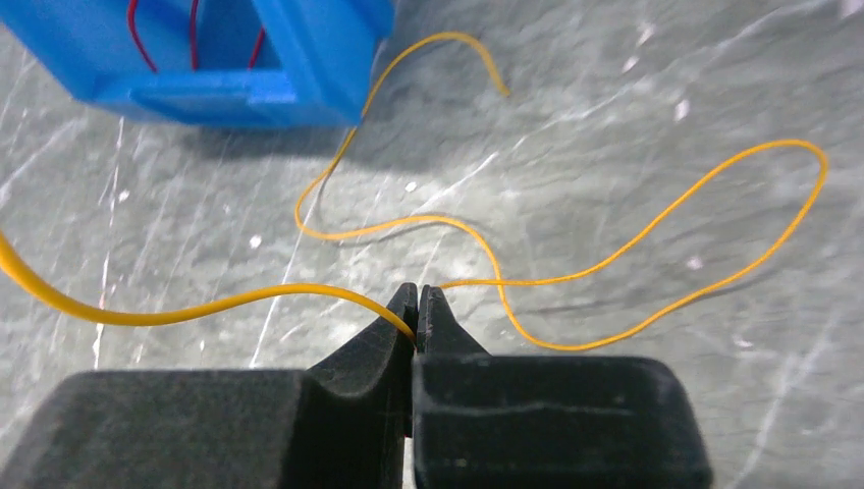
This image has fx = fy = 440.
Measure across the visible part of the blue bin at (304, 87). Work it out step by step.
Real size ≈ 15.7 cm
Edges: (43, 64), (371, 64)
Apparent size = 371 - 43 = 328 px
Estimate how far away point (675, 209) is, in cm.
19.0
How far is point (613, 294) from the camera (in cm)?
19.3
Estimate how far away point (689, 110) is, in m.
0.192
